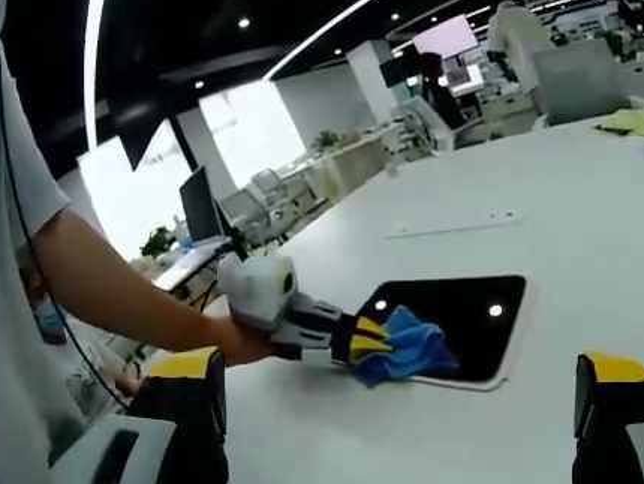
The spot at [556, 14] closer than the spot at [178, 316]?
no

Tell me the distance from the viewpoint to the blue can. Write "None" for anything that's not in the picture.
None

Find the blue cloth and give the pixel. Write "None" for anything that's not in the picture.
[409, 351]

